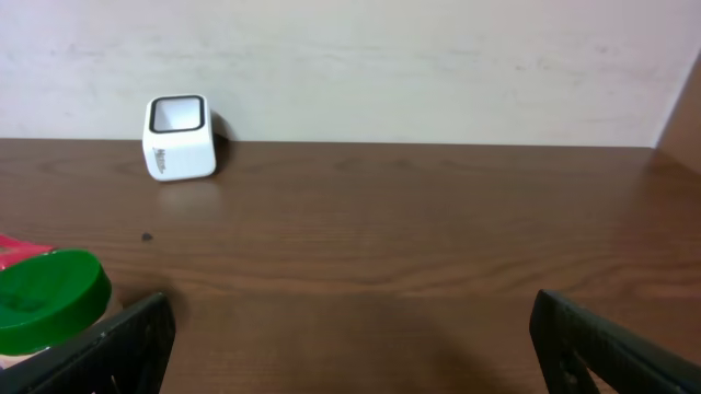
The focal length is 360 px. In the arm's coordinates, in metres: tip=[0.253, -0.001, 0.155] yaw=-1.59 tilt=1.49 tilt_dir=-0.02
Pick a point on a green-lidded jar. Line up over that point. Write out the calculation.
Green-lidded jar: pixel (49, 301)
Spot straight below the gripper: below the image
Error right in the image ≈ -0.171 m
Error up in the image ≈ 0.078 m
Image right, in the arm's axes = (cos(yaw), sin(yaw)) = (cos(-1.59), sin(-1.59)) = (-0.019, -1.000)
Image up, in the arm's axes = (-sin(yaw), cos(yaw)) = (1.000, -0.019)
Move = error right · image right + error up · image up = -0.171 · (-0.019, -1.000) + 0.078 · (1.000, -0.019) = (0.081, 0.170) m
Goal = tip + move = (0.253, -0.001) + (0.081, 0.170) = (0.334, 0.169) m
Length of the move = √(0.081² + 0.170²) = 0.188 m
Lined up to begin with (within 0.02 m)? 0.188 ≥ 0.02, so no
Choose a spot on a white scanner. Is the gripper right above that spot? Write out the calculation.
White scanner: pixel (179, 137)
Spot straight below the gripper: below the image
Error right in the image ≈ -0.226 m
Error up in the image ≈ 0.377 m
Image right, in the arm's axes = (cos(yaw), sin(yaw)) = (cos(-1.59), sin(-1.59)) = (-0.019, -1.000)
Image up, in the arm's axes = (-sin(yaw), cos(yaw)) = (1.000, -0.019)
Move = error right · image right + error up · image up = -0.226 · (-0.019, -1.000) + 0.377 · (1.000, -0.019) = (0.381, 0.219) m
Goal = tip + move = (0.253, -0.001) + (0.381, 0.219) = (0.634, 0.218) m
Length of the move = √(0.381² + 0.219²) = 0.439 m
Lined up (within 0.02 m)? 0.439 ≥ 0.02, so no
